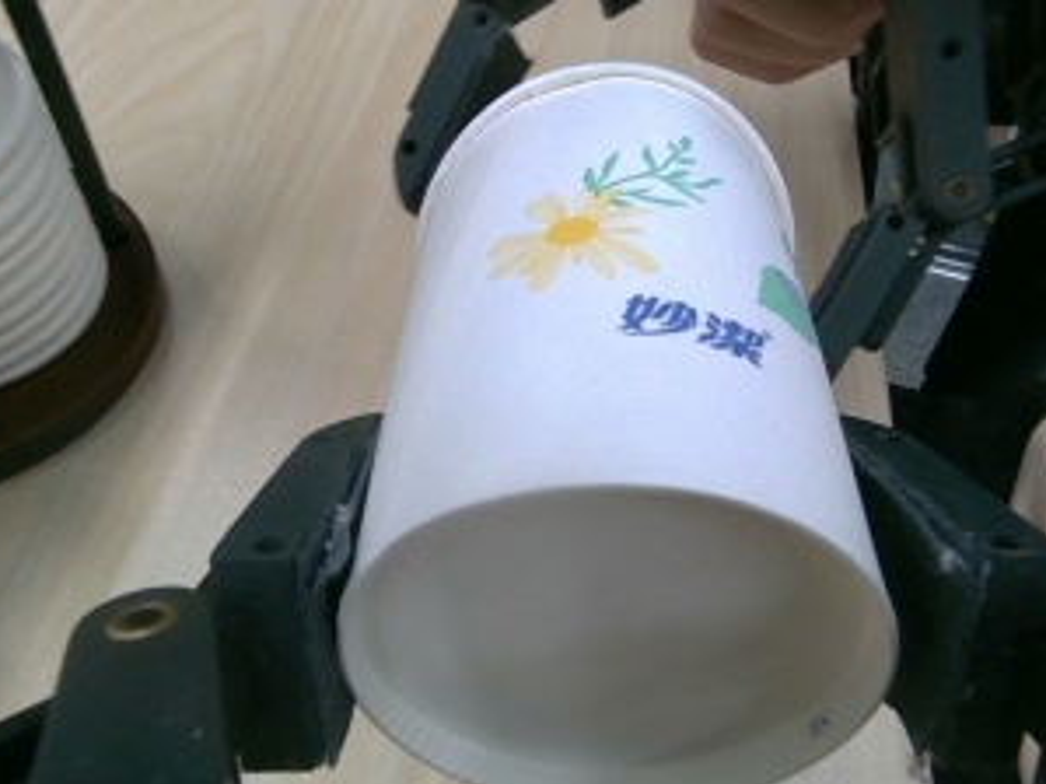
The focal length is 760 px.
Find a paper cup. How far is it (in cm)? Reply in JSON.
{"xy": [617, 635], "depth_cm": 6.5}
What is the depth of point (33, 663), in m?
0.154
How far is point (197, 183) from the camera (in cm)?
23.6
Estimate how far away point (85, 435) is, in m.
0.183
